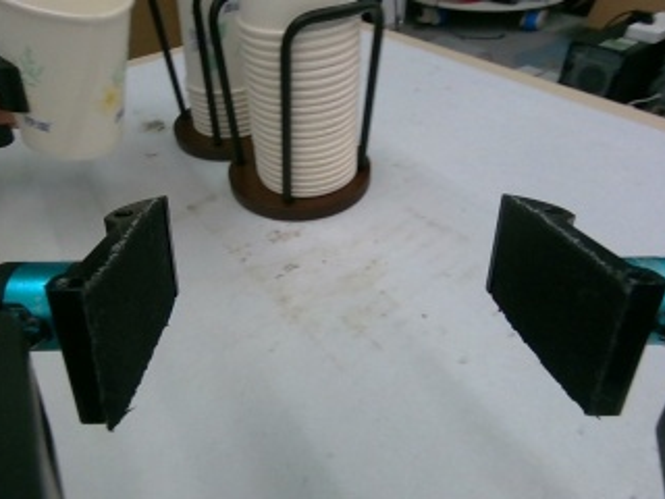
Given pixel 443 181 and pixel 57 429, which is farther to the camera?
pixel 443 181

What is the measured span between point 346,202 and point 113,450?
0.202 meters

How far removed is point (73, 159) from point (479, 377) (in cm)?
23.3

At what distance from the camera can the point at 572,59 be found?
1552 millimetres

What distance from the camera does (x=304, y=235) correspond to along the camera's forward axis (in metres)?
0.298

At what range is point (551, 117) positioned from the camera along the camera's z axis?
422mm

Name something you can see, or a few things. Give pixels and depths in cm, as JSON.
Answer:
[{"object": "held cup", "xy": [69, 71], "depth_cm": 19.5}]

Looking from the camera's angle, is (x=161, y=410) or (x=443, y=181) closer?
(x=161, y=410)

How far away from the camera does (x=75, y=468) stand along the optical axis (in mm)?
183

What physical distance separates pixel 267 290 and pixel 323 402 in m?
0.078

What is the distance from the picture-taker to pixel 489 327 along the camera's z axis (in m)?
0.243

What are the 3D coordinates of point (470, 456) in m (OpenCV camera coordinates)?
(0.057, 0.086, 0.193)

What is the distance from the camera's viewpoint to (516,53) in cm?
248.0

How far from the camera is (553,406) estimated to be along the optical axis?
0.210 metres

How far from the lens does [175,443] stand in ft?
0.632

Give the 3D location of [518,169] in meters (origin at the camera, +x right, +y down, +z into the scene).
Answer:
(0.142, -0.061, 0.358)

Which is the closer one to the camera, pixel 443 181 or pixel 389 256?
pixel 389 256

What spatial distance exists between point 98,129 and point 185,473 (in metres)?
0.171
